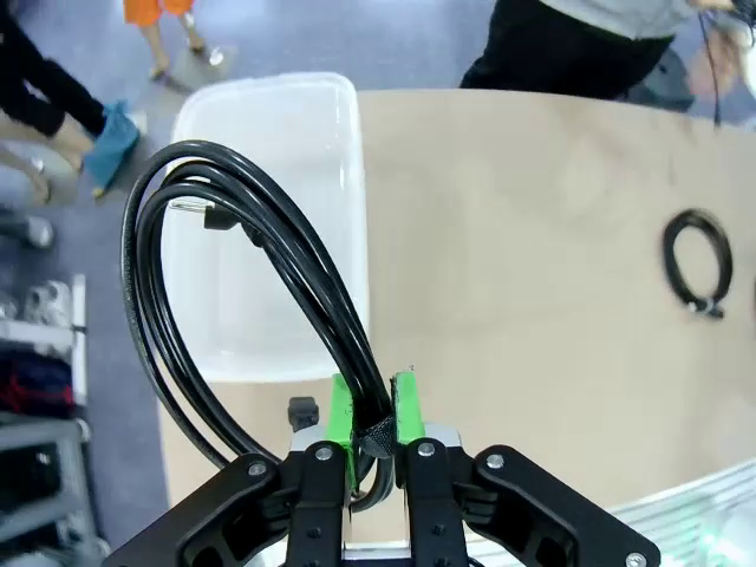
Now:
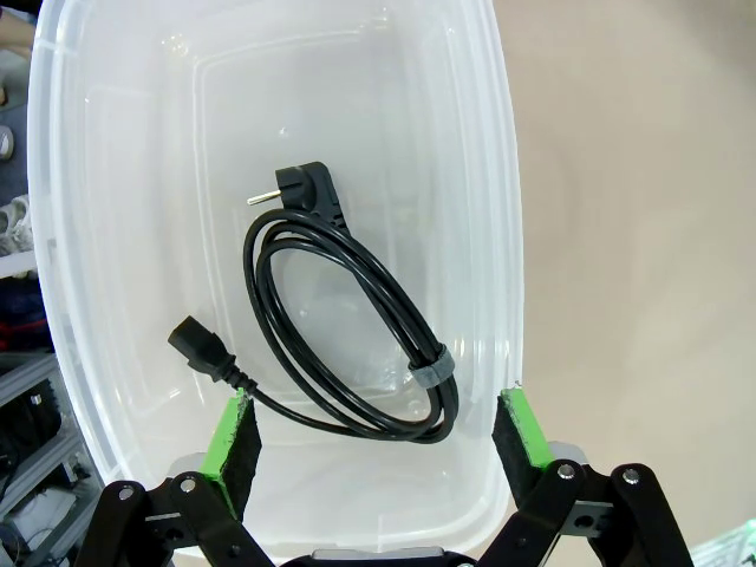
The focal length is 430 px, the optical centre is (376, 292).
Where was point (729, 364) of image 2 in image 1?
[574, 329]
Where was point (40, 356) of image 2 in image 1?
[51, 420]
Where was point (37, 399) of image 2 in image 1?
[44, 459]
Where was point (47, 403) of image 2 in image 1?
[51, 466]
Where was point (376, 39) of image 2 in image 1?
[328, 154]
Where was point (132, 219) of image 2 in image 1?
[203, 228]
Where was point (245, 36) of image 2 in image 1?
[266, 150]
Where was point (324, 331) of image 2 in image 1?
[295, 298]
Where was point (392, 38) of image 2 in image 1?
[336, 153]
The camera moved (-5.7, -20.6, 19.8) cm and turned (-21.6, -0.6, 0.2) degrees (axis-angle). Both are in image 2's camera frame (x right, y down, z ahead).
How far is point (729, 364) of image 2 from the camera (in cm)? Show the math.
Same point in image 1: (574, 329)
Lens distortion: too large to triangulate
Depth ~ 28.5 cm
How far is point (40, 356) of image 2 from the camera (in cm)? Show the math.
Same point in image 1: (51, 420)
Lens distortion: too large to triangulate
Depth ~ 108.8 cm
